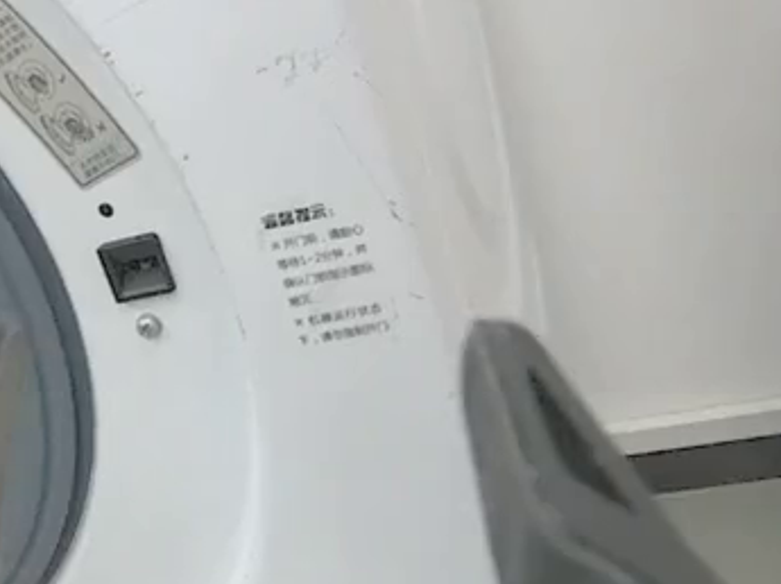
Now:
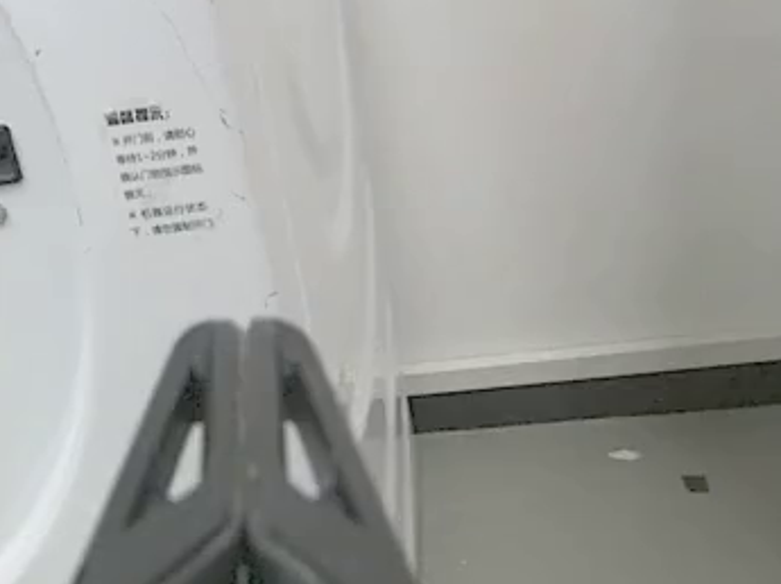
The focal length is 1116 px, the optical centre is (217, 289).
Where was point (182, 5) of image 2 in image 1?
[340, 92]
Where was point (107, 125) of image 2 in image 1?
[265, 228]
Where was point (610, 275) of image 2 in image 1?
out of view
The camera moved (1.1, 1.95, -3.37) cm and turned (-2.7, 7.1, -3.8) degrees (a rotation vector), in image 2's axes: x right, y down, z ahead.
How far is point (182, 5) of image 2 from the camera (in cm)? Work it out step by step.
Same point in image 1: (340, 92)
Lens distortion: small
Corrected for the turn = (340, 92) rotated by (2.7, -7.1, 3.8) degrees = (216, 43)
Parallax in y = 43 - 5 = 38 px
Pixels from centre = 43 - 289 = -246 px
Depth = (focal length * move down - pixels from centre * move ahead) / parallax = (1116 * 1.95 - (-246) * (-3.37)) / 38 = (2176.2 - 829.02) / 38 = 1347.18 / 38 = 35.5 cm
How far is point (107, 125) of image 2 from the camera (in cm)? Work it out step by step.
Same point in image 1: (265, 228)
Lens distortion: small
Corrected for the turn = (265, 228) rotated by (2.7, -7.1, 3.8) degrees = (132, 174)
Parallax in y = 174 - 125 = 49 px
Pixels from centre = 174 - 289 = -115 px
Depth = (focal length * move down - pixels from centre * move ahead) / parallax = (1116 * 1.95 - (-115) * (-3.37)) / 49 = (2176.2 - 387.55) / 49 = 1788.65 / 49 = 36.5 cm
